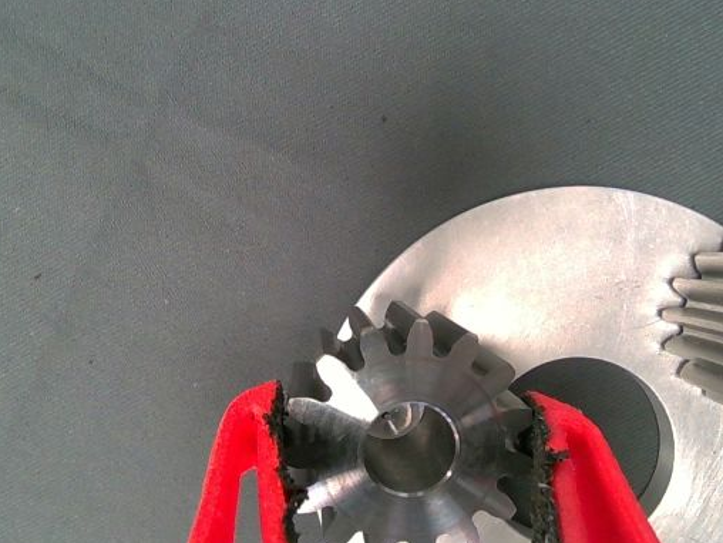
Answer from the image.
Q: From the camera, how far is the spot at pixel <562, 168> (cm)?
A: 14.5
Q: What distance separates the spot at pixel <187, 388> from the spot at pixel <453, 394> (cm)?
A: 8.4
Q: I'm trying to figure out how much farther back the spot at pixel <41, 261> is than the spot at pixel <547, 526>. Any idea (cm)?
A: 6.7
